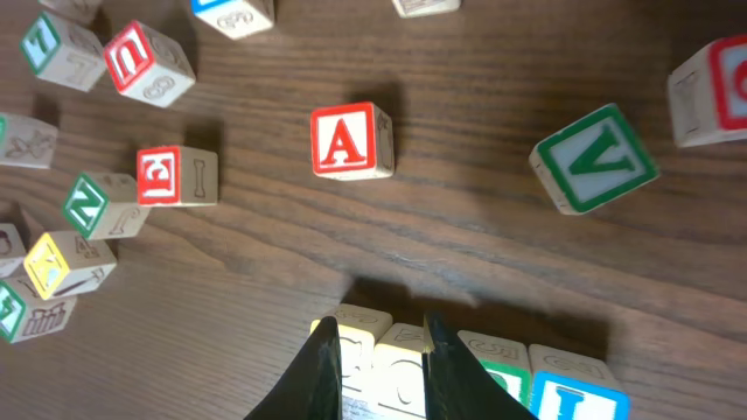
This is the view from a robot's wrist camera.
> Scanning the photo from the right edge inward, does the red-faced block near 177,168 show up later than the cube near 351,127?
yes
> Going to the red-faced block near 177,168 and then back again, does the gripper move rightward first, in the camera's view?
no
